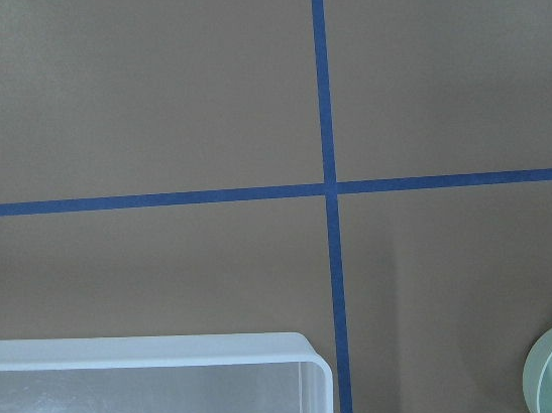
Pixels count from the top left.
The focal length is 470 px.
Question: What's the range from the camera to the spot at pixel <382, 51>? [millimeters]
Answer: 384 millimeters

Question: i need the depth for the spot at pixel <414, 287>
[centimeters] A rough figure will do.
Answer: 38 centimeters

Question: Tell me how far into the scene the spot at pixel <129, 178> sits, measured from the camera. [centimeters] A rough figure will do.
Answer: 38 centimeters

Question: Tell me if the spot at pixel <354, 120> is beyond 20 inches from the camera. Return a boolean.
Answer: false

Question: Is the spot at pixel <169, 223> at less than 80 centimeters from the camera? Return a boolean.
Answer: true

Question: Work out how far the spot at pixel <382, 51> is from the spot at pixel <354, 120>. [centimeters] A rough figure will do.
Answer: 6 centimeters

